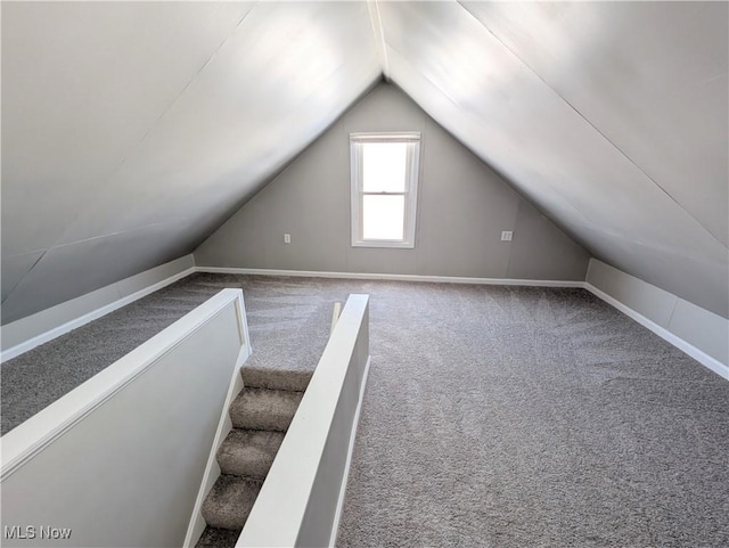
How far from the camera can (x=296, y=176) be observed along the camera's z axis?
139 inches

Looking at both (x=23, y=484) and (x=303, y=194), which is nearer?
(x=23, y=484)

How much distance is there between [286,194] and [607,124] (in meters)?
3.14

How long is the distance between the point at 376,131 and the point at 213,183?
1.82 meters

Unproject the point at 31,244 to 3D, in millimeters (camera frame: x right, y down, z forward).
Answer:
(-1725, -153, 1570)

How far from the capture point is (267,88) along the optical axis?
1619mm

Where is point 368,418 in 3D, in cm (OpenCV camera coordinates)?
(2, 83, 173)

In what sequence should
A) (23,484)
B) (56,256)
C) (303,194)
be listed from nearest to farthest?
(23,484), (56,256), (303,194)

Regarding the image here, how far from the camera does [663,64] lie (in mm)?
676

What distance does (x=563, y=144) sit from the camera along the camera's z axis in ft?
4.62

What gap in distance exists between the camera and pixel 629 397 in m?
1.90

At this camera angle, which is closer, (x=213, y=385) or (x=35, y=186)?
(x=35, y=186)

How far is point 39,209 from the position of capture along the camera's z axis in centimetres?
135

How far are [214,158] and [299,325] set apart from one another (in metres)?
1.49

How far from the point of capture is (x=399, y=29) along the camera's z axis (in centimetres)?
166

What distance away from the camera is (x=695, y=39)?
0.58m

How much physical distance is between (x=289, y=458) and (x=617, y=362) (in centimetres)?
249

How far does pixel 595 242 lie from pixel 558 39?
2367 millimetres

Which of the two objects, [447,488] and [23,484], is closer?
[23,484]

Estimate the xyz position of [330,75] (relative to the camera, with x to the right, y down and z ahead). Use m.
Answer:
(-0.22, -1.32, 2.02)

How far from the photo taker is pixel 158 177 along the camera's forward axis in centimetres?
172

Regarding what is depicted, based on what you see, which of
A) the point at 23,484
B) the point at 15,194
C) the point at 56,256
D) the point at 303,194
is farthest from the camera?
the point at 303,194

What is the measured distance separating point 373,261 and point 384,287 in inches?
15.6
